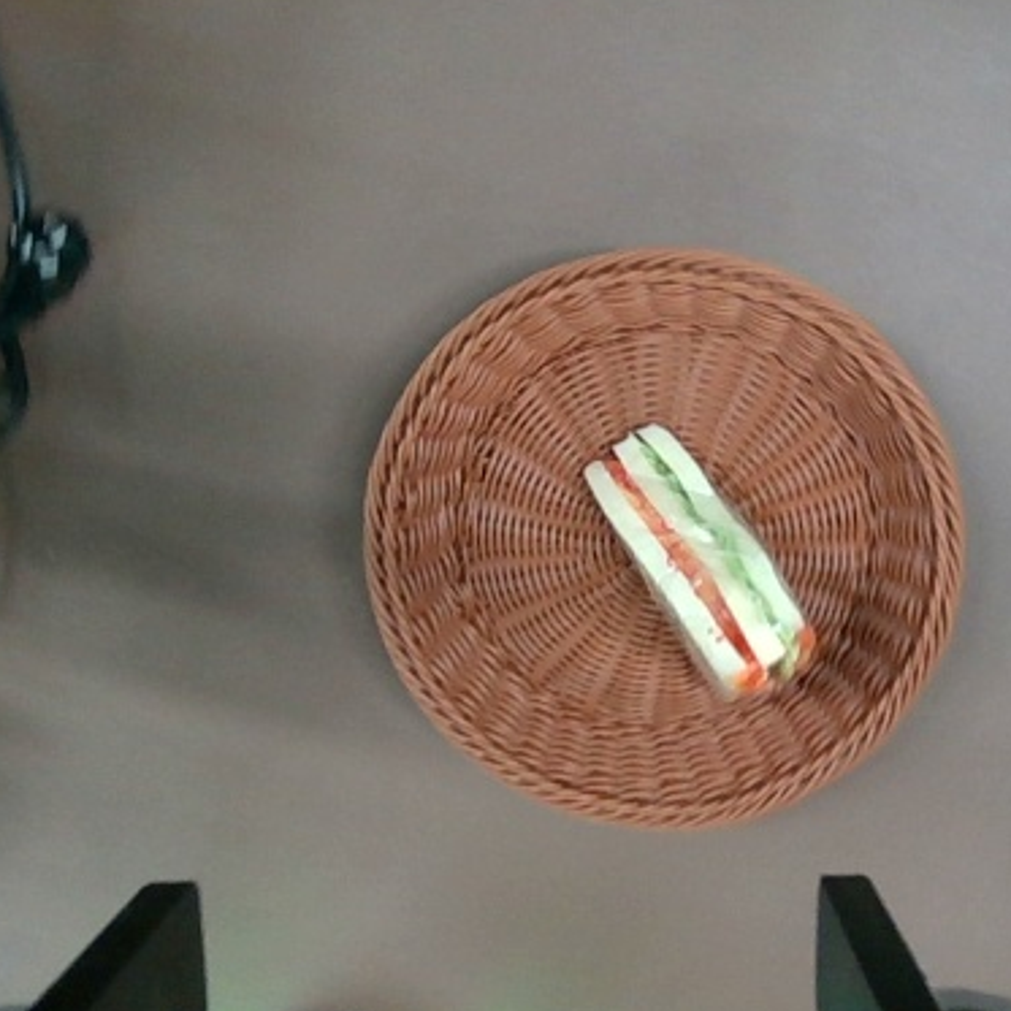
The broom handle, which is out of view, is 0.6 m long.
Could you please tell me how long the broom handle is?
0.6 m

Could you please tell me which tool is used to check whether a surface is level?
A spirit level

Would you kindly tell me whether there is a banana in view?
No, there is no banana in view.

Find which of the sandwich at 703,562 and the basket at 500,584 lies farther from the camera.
the basket

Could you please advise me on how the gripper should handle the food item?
Grip it gently across its narrower width so that the soft layers aren't squashed.

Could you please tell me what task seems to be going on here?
The gripper seems to be picking up a sandwich from a woven basket or placing it there.

